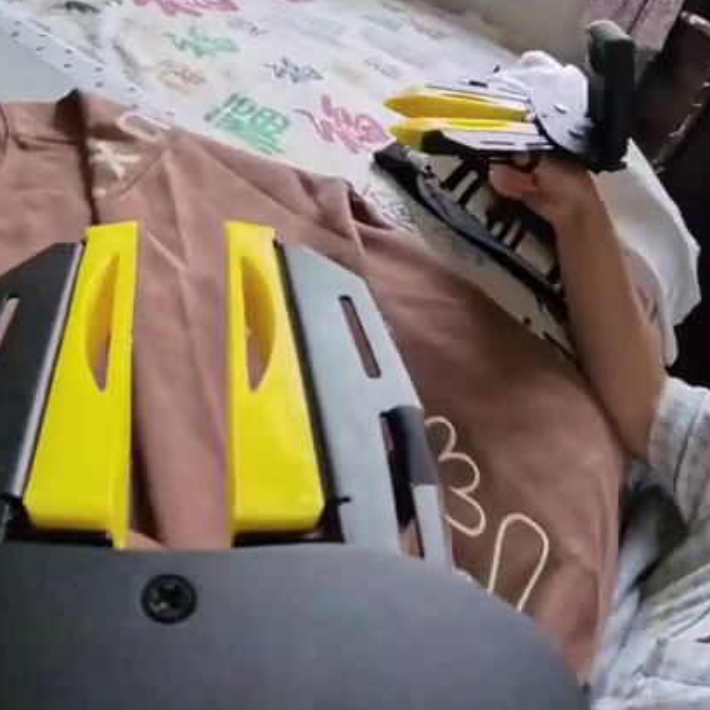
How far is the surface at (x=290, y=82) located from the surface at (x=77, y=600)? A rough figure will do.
About 79 cm
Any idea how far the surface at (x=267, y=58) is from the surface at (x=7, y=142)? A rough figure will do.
About 50 cm
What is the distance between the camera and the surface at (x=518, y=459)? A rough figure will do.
About 44 cm
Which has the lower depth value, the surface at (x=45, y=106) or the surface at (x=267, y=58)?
The surface at (x=45, y=106)
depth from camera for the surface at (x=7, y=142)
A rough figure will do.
About 37 cm
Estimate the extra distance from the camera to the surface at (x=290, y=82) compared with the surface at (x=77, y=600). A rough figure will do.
About 64 cm
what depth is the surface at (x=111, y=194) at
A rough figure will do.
About 39 cm
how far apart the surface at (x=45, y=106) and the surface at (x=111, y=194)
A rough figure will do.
About 18 cm
